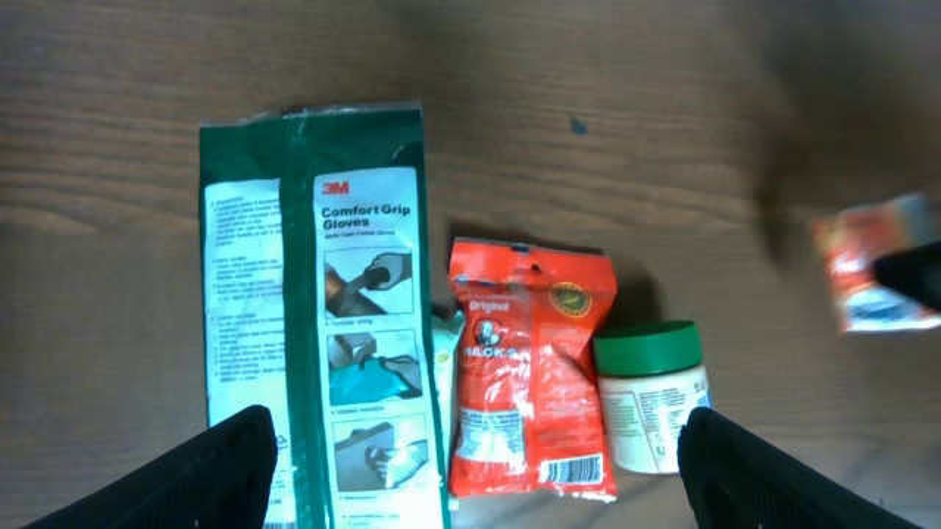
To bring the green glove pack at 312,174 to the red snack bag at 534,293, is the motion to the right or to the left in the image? right
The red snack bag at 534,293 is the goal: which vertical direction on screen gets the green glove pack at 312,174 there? down
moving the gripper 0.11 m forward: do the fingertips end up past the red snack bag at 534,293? nope
